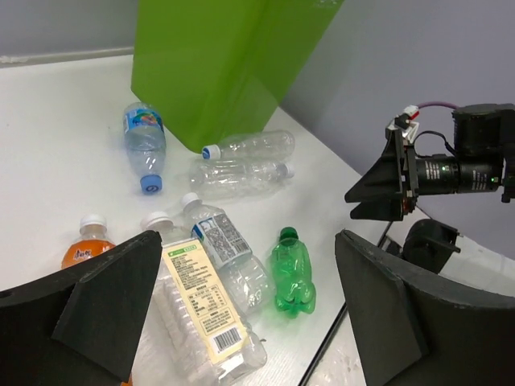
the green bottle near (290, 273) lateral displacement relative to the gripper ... Right: 5.3cm
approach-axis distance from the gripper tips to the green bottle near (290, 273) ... 12.6cm
